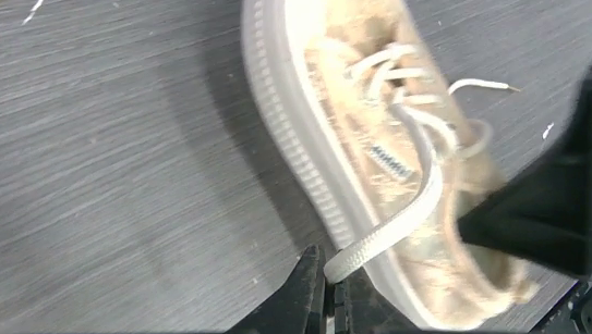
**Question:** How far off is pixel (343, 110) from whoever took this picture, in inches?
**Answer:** 10.7 in.

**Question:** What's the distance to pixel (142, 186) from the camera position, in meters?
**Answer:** 0.288 m.

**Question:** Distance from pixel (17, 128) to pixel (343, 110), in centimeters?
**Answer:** 17.7 cm.

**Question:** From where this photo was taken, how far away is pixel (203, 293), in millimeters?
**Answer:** 292 mm.

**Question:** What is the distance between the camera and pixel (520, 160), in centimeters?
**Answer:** 44.2 cm.

